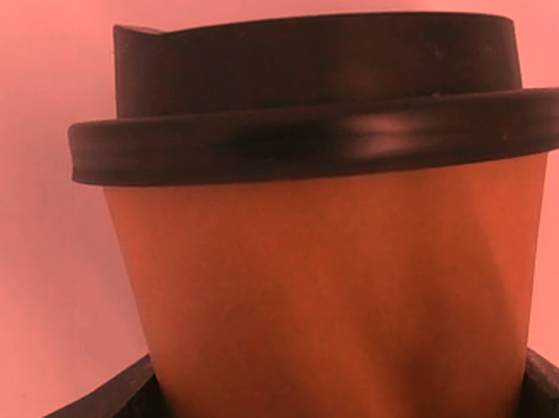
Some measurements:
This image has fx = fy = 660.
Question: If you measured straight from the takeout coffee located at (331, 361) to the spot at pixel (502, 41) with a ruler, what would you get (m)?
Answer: 0.056 m

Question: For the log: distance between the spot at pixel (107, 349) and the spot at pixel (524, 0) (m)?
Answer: 0.137 m

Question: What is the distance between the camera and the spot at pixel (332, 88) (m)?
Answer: 0.090 m

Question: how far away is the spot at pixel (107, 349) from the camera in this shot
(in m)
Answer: 0.174 m

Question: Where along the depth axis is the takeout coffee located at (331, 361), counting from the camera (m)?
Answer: 0.093 m

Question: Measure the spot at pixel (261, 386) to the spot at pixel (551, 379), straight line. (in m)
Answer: 0.053 m

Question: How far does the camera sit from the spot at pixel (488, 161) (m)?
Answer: 0.089 m

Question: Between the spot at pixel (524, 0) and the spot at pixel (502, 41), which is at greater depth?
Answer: The spot at pixel (524, 0)

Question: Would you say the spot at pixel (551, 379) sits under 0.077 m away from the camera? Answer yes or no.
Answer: No

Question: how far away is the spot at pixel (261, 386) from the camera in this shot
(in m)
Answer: 0.097 m

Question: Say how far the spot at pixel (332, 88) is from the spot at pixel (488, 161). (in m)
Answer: 0.024 m

